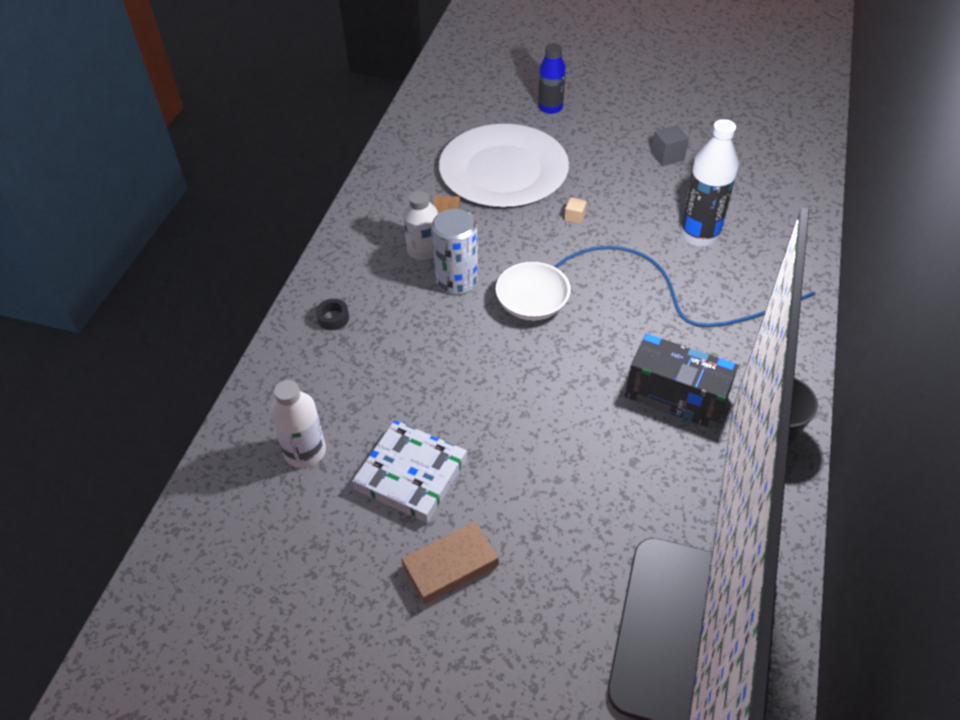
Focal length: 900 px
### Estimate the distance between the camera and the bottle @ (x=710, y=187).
The bottle @ (x=710, y=187) appears at a camera distance of 4.4 ft.

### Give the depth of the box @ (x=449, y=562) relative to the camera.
The scene depth at the box @ (x=449, y=562) is 3.5 ft.

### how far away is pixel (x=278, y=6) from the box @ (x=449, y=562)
Going straight from the box @ (x=449, y=562) to pixel (x=278, y=6) covers 10.6 ft.

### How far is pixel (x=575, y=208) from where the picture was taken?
Relative to the camera, pixel (x=575, y=208) sits at a depth of 4.8 ft.

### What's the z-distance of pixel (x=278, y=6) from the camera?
In this image, the depth of pixel (x=278, y=6) is roughly 12.2 ft.

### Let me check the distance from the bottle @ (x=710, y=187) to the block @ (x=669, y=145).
The segment joining the bottle @ (x=710, y=187) and the block @ (x=669, y=145) has a length of 0.7 ft.

